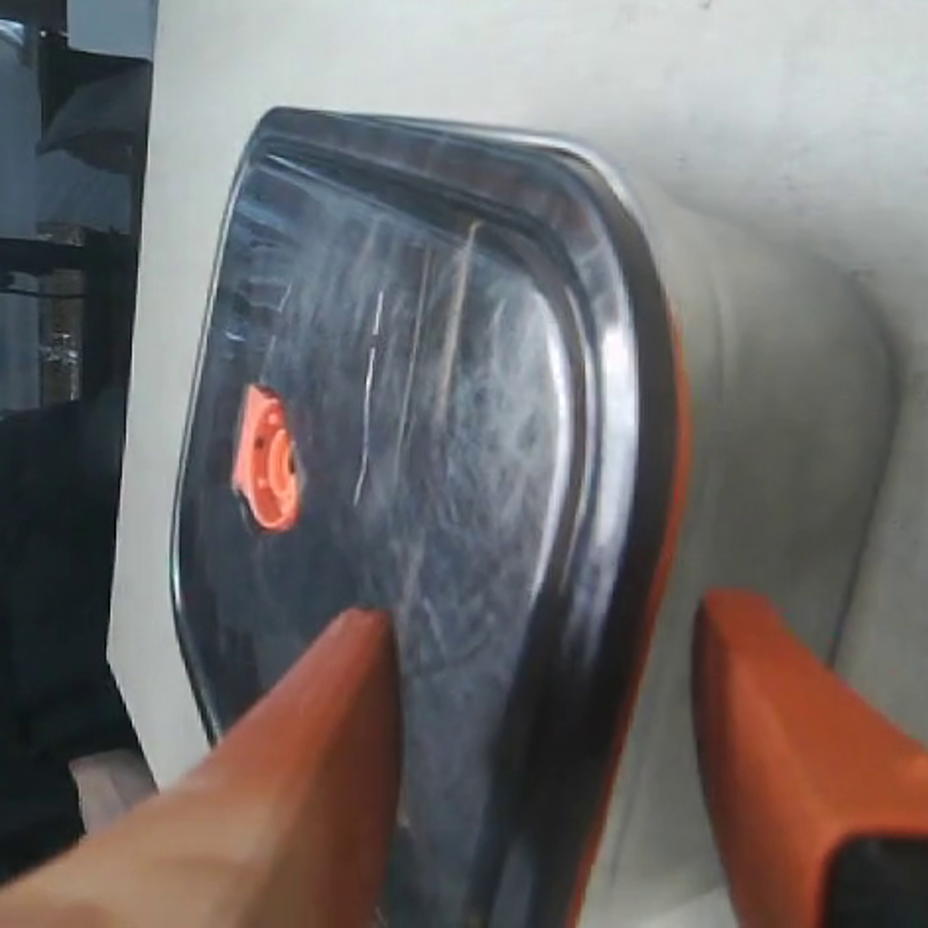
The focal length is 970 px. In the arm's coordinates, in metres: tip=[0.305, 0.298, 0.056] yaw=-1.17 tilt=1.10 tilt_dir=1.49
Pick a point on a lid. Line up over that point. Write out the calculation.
Lid: pixel (426, 416)
Where the gripper would land: (553, 685)
Offset right in the picture ≈ -0.038 m
Offset up in the picture ≈ 0.034 m
Picture right, in the arm's axes = (cos(yaw), sin(yaw)) = (cos(-1.17), sin(-1.17)) = (0.390, -0.921)
Picture up, in the arm's axes = (-sin(yaw), cos(yaw)) = (0.921, 0.390)
Move = offset right * picture right + offset up * picture up = -0.038 * (0.390, -0.921) + 0.034 * (0.921, 0.390) = (0.016, 0.048) m
Target = tip + move = (0.305, 0.298) + (0.016, 0.048) = (0.321, 0.346) m
Distance to move = sqrt(0.016^2 + 0.048^2) = 0.051 m
Already lined up (within 0.02 m)? 0.051 >= 0.02, so no
